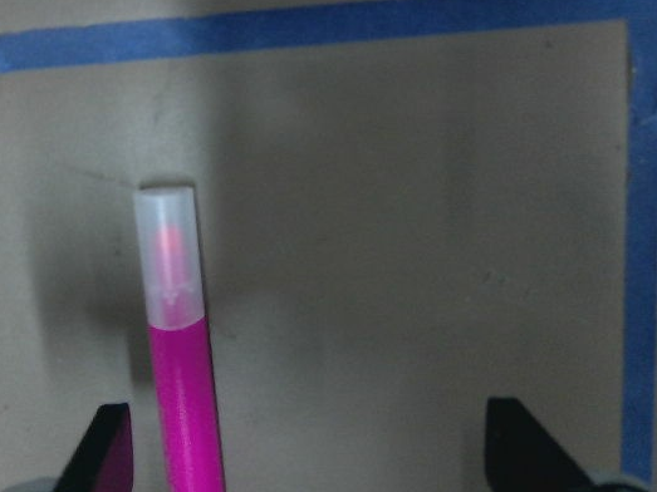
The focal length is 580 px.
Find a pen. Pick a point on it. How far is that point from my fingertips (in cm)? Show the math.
Where the fingertips would meet: at (304, 414), depth: about 16.0 cm
Pen: at (165, 210), depth: about 15.4 cm
Ahead = object depth - fingertip depth = 15.4 - 16.0 = -0.6 cm
Right of the fingertips: about -3.7 cm
Down from the fingertips: about -5.6 cm
Distance = sqrt(ahead^2 + right^2 + down^2) = sqrt((-0.6)^2 + (-3.7)^2 + (-5.6)^2) = 6.7 cm
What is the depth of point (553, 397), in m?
0.175
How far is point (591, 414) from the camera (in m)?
0.176
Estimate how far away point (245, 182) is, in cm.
15.9
